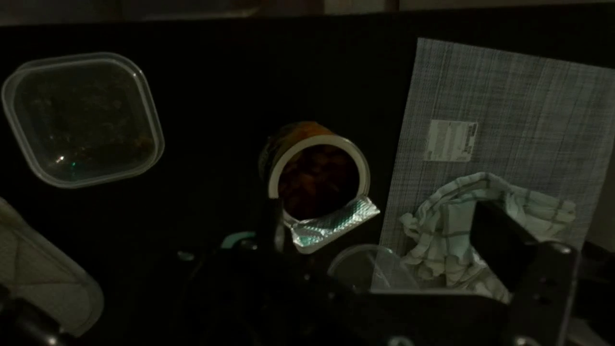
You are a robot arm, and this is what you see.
depth check: the silvery foil lid near (334, 223) beyond pixel (569, 69)? (Y/N) Answer: N.
Give me the depth of pixel (294, 40). Answer in a sentence. Answer: Seen from the camera, pixel (294, 40) lies at a depth of 30.1 centimetres.
How far into the scene is pixel (485, 117), counting from the camera? Answer in a sentence. Answer: Pixel (485, 117) has a depth from the camera of 38.3 centimetres.
Which object lies further away from the lens, pixel (85, 178) or pixel (421, 287)? Answer in a sentence. Answer: As for pixel (85, 178) and pixel (421, 287), the farther away is pixel (421, 287).
